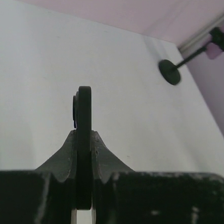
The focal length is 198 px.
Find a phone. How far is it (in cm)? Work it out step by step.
Location: (84, 105)
Opposite edges: (82, 86), (84, 209)
Size in the image = sqrt((84 - 82)^2 + (209 - 86)^2) = 123 px
True size: about 6.9 cm
Depth = focal length * true size / size in the image = 198 * 6.9 / 123 = 11.1 cm
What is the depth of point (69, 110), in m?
0.453
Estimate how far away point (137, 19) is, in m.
0.708
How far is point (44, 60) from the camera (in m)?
0.479
